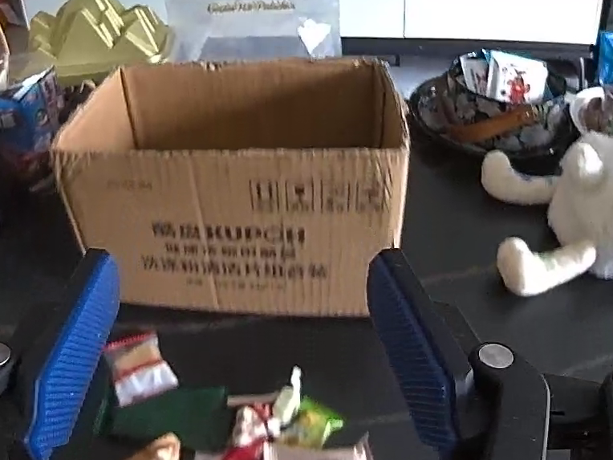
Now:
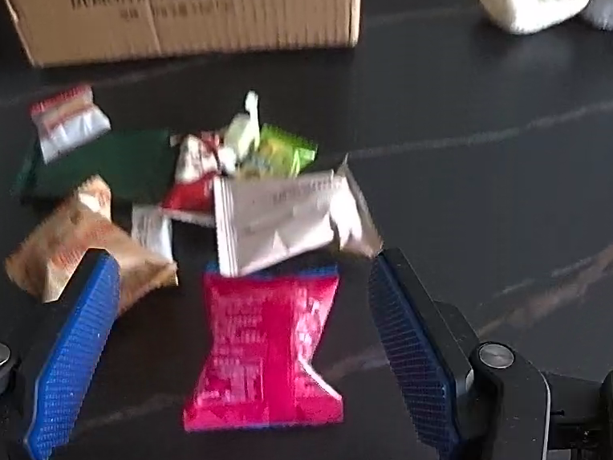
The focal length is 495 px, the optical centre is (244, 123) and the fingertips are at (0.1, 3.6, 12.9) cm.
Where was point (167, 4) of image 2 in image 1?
[228, 280]
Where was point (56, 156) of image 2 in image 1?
[130, 401]
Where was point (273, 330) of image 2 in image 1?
out of view
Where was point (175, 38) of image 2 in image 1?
[232, 302]
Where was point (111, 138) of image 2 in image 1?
[178, 393]
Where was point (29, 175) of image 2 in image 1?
[106, 414]
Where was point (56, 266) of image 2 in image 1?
out of view
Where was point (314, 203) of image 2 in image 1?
out of view
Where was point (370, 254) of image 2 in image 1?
out of view
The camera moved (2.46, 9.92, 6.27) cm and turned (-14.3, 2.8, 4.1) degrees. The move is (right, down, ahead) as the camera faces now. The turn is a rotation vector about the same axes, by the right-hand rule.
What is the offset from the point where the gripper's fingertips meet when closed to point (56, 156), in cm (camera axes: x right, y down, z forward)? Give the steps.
In image 1: (130, 401)
Lens distortion: too large to triangulate
Depth ~ 26.7 cm
Right of the camera ~ -10.7 cm
Down from the camera ~ 1.9 cm
Offset = (right, down, depth) - fingertips = (-10.7, 1.9, 26.7) - (0.1, 3.6, 12.9) = (-10.8, -1.7, 13.8) cm
If I closed now, would that point be between the fingertips? no
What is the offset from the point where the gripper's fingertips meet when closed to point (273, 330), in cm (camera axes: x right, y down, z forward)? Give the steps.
In image 1: out of view, so can't triangulate
Depth ~ 16.9 cm
Right of the camera ~ 1.1 cm
Down from the camera ~ 7.5 cm
Offset = (right, down, depth) - fingertips = (1.1, 7.5, 16.9) - (0.1, 3.6, 12.9) = (1.0, 3.9, 4.0) cm
If I closed now, would that point be between the fingertips? no
